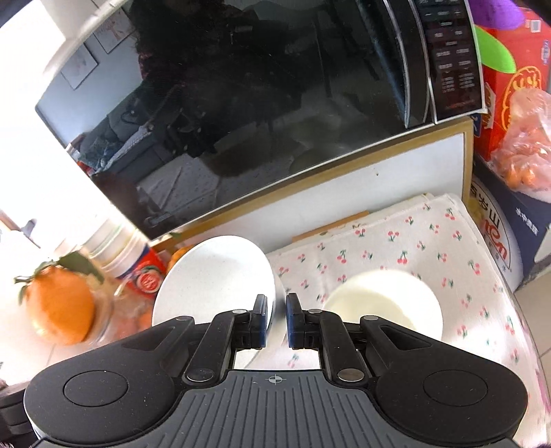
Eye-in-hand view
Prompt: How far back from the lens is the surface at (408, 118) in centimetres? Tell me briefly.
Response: Roughly 20.5cm.

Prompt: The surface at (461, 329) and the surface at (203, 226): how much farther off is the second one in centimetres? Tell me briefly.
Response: 16.6cm behind.

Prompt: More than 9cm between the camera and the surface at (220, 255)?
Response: Yes.

